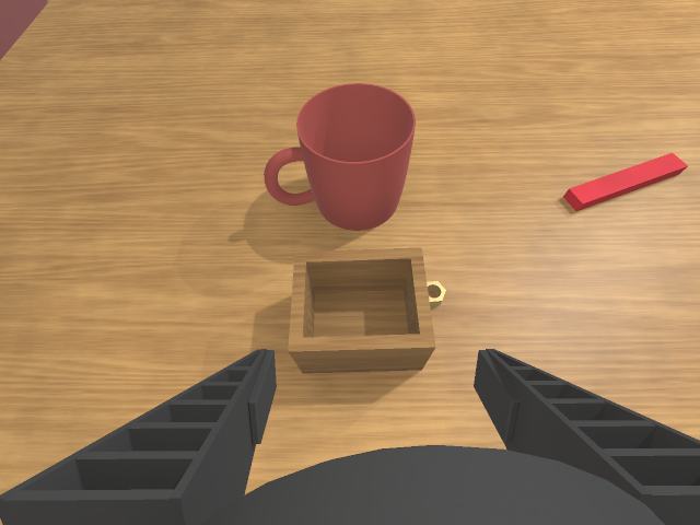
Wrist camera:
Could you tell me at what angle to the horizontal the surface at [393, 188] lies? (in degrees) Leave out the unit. 87
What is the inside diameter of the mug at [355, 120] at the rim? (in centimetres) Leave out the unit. 7.9
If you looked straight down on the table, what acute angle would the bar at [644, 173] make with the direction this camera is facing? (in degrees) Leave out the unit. 73
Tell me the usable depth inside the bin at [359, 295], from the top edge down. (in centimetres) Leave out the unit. 4.6
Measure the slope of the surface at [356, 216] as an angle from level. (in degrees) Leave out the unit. 85
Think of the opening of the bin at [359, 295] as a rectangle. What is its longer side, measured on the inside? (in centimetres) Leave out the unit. 6.6
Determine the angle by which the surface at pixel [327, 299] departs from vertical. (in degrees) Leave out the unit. 90
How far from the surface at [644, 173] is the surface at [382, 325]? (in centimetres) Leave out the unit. 26.6
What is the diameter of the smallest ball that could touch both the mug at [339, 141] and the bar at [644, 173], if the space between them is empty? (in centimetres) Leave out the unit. 14.0
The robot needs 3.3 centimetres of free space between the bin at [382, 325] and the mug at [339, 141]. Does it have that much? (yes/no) Yes
